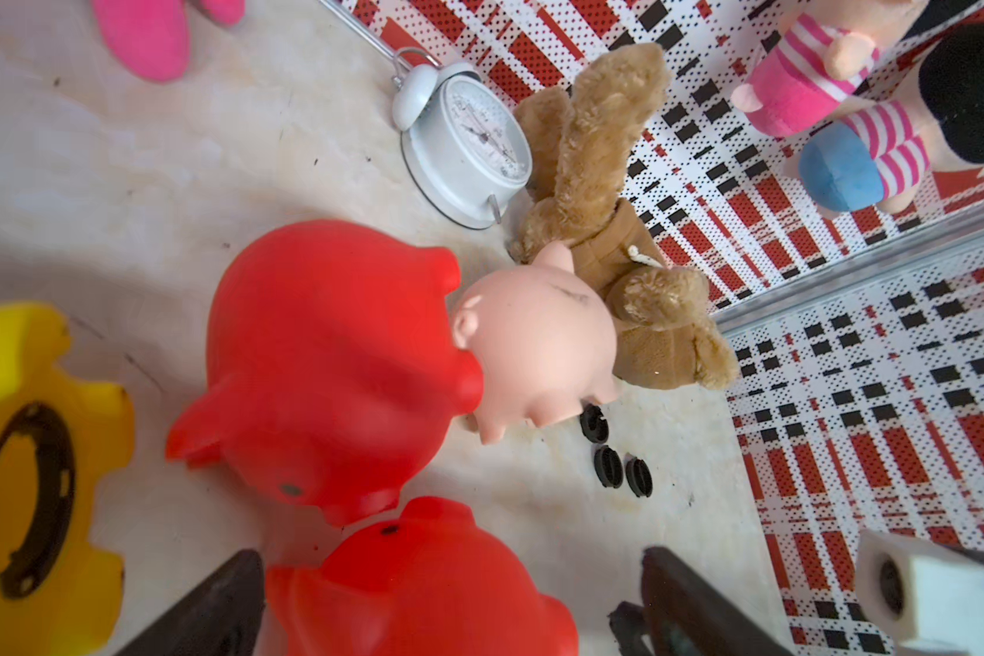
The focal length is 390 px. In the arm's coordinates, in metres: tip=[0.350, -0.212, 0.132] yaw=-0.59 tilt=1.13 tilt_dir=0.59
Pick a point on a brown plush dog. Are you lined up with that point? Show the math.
Brown plush dog: pixel (582, 132)
Where the gripper would land, going straight down: (277, 578)
Gap right in the image: about 0.129 m
Gap up in the image: about 0.279 m
Image right, in the arm's axes = (cos(yaw), sin(yaw)) = (cos(-0.59), sin(-0.59)) = (0.831, -0.556)
Image up, in the arm's axes = (-sin(yaw), cos(yaw)) = (0.556, 0.831)
Move = gap right * image right + gap up * image up = 0.129 * (0.831, -0.556) + 0.279 * (0.556, 0.831) = (0.262, 0.160) m
New position = tip + move = (0.350, -0.212) + (0.262, 0.160) = (0.612, -0.052) m
Distance to move = sqrt(0.262^2 + 0.160^2) = 0.307 m
Lined up (within 0.02 m)? 0.307 >= 0.02, so no
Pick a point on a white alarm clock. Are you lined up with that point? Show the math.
White alarm clock: pixel (465, 149)
Where the gripper would land, going straight down: (277, 578)
Gap right in the image: about 0.067 m
Gap up in the image: about 0.276 m
Image right, in the arm's axes = (cos(yaw), sin(yaw)) = (cos(-0.59), sin(-0.59)) = (0.831, -0.556)
Image up, in the arm's axes = (-sin(yaw), cos(yaw)) = (0.556, 0.831)
Move = gap right * image right + gap up * image up = 0.067 * (0.831, -0.556) + 0.276 * (0.556, 0.831) = (0.209, 0.192) m
New position = tip + move = (0.350, -0.212) + (0.209, 0.192) = (0.559, -0.020) m
Distance to move = sqrt(0.209^2 + 0.192^2) = 0.284 m
Lined up (within 0.02 m)? 0.284 >= 0.02, so no
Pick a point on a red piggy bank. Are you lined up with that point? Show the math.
Red piggy bank: pixel (340, 378)
Where the gripper would land, going straight down: (277, 578)
Gap right in the image: about -0.021 m, ignoring height (the point only appears right of the landing spot because of the viewpoint)
Gap up in the image: about 0.053 m
Image right, in the arm's axes = (cos(yaw), sin(yaw)) = (cos(-0.59), sin(-0.59)) = (0.831, -0.556)
Image up, in the arm's axes = (-sin(yaw), cos(yaw)) = (0.556, 0.831)
Move = gap right * image right + gap up * image up = -0.021 * (0.831, -0.556) + 0.053 * (0.556, 0.831) = (0.012, 0.056) m
New position = tip + move = (0.350, -0.212) + (0.012, 0.056) = (0.362, -0.156) m
Distance to move = sqrt(0.012^2 + 0.056^2) = 0.057 m
Lined up (within 0.02 m)? 0.057 >= 0.02, so no
